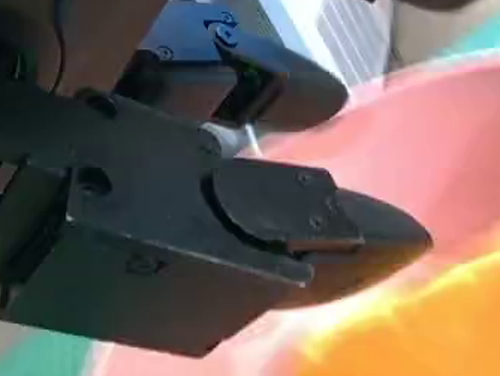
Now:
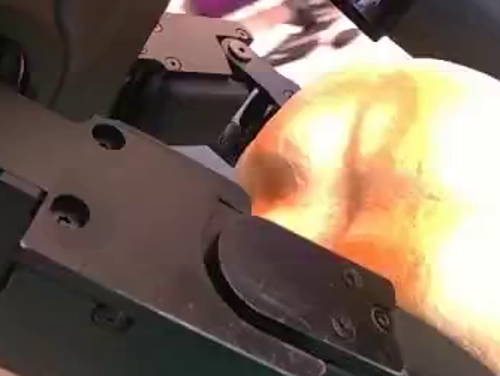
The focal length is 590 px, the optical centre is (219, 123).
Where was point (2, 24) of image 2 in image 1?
on the gripper
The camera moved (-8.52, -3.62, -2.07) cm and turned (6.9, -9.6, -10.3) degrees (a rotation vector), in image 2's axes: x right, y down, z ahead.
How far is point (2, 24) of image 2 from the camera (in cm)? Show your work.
In image 1: it moves with the camera, so can't triangulate
Depth ~ 6.6 cm
